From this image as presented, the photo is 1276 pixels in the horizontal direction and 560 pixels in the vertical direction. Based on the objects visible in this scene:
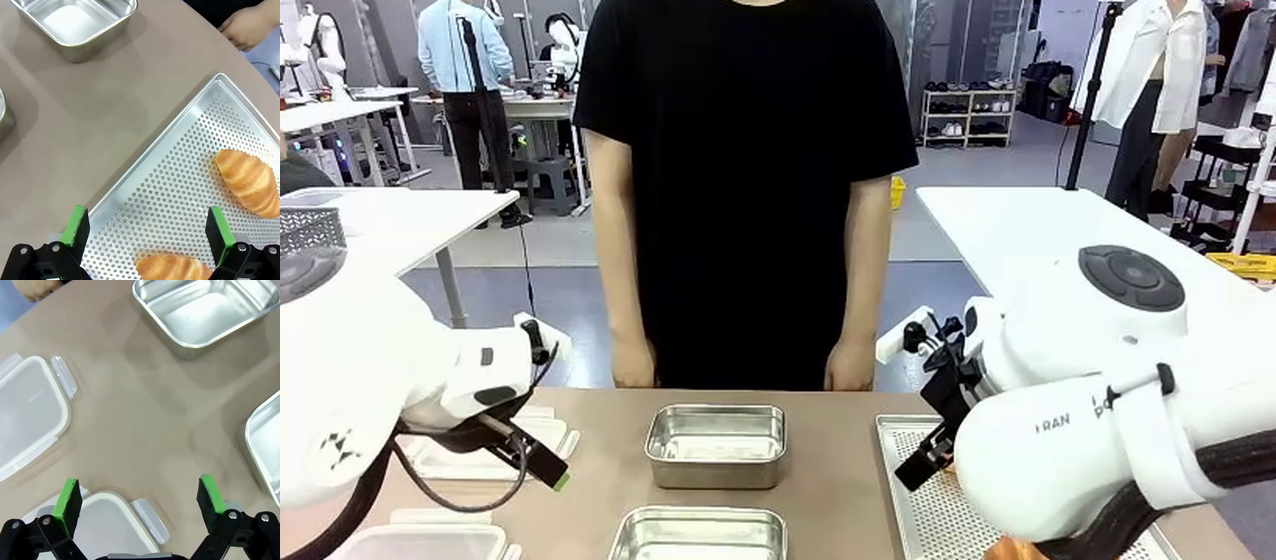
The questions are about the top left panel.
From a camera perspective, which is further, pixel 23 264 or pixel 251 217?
pixel 251 217

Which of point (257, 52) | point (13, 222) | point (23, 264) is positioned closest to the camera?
point (23, 264)

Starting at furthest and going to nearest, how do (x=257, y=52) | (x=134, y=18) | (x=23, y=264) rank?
(x=257, y=52) → (x=134, y=18) → (x=23, y=264)

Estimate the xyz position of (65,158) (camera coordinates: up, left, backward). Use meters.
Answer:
(-0.023, 0.093, -0.254)

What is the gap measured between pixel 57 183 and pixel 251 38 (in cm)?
45.5

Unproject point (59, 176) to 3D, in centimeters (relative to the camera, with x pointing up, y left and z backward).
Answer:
(-4.5, 10.1, -24.9)

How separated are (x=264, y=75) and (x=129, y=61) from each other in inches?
63.06

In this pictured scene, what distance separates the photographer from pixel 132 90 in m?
0.28

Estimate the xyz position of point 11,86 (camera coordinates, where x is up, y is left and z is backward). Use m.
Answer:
(0.075, 0.182, -0.254)

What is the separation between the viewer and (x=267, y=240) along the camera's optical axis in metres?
0.28

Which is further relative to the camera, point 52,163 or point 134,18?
point 134,18

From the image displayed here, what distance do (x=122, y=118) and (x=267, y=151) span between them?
24.1 centimetres

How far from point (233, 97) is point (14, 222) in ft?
1.21

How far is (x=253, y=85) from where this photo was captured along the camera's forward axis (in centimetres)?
32.3

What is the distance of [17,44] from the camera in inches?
10.38

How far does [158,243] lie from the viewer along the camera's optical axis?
256 millimetres

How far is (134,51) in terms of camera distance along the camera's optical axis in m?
0.29

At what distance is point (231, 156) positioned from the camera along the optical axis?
26.0 centimetres

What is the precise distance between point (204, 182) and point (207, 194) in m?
0.02

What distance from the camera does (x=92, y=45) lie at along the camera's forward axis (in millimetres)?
243

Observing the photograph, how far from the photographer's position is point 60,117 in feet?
0.85

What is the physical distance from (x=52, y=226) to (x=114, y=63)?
0.766ft

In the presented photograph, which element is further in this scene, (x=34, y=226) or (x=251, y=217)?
(x=251, y=217)
